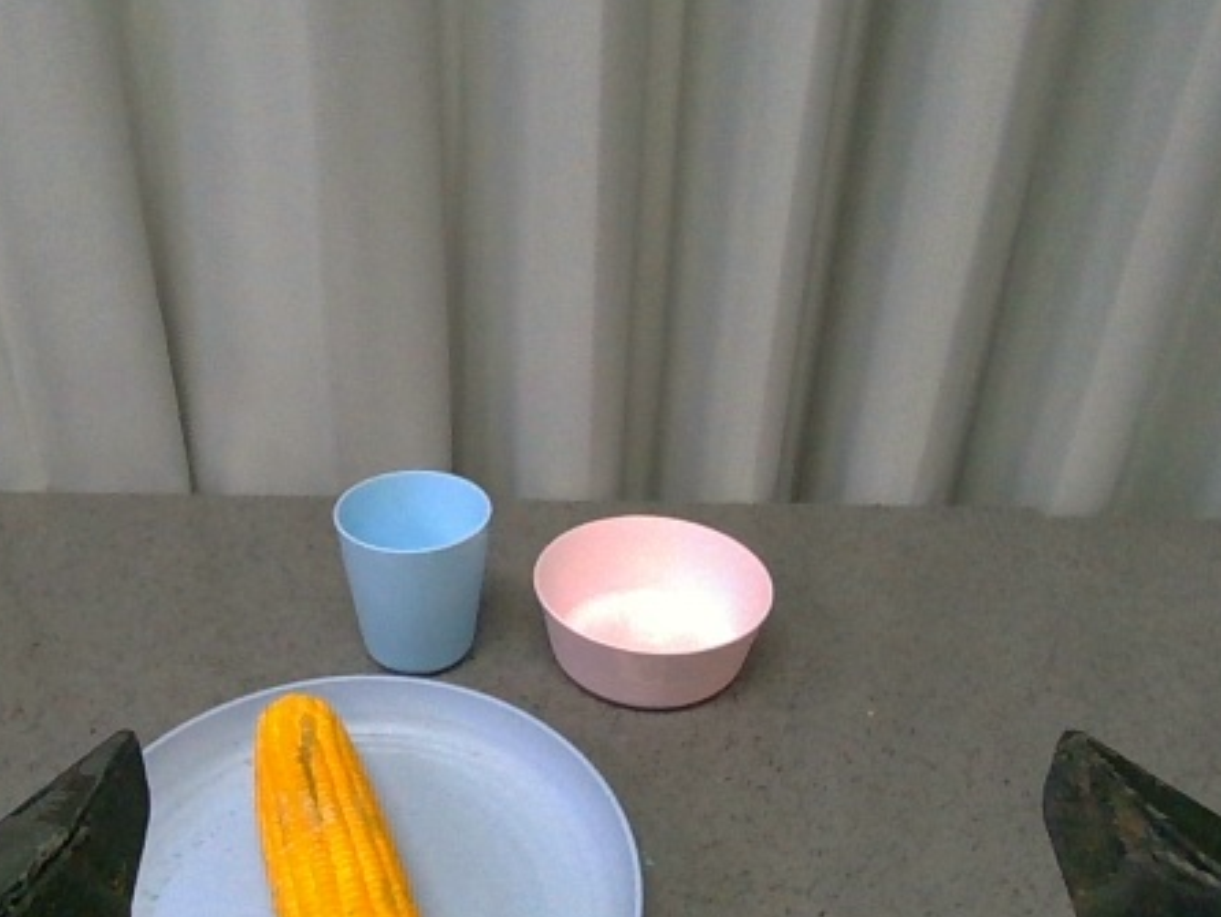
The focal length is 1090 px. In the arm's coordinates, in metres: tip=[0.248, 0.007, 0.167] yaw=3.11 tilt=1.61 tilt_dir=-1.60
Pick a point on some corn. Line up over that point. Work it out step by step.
Corn: at (340, 890)
Spot straight below the gripper: below the picture
Offset right in the picture ≈ -0.065 m
Offset up in the picture ≈ 0.192 m
Picture right, in the arm's axes = (cos(yaw), sin(yaw)) = (cos(3.11), sin(3.11)) = (-1.000, 0.032)
Picture up, in the arm's axes = (-sin(yaw), cos(yaw)) = (-0.032, -1.000)
Move = offset right × picture right + offset up × picture up = -0.065 × (-1.000, 0.032) + 0.192 × (-0.032, -1.000) = (0.059, -0.194) m
Target = tip + move = (0.248, 0.007) + (0.059, -0.194) = (0.307, -0.187) m
Distance to move = √(0.059² + (-0.194)²) = 0.203 m
Lined up to begin with (within 0.02 m)? 0.203 ≥ 0.02, so no
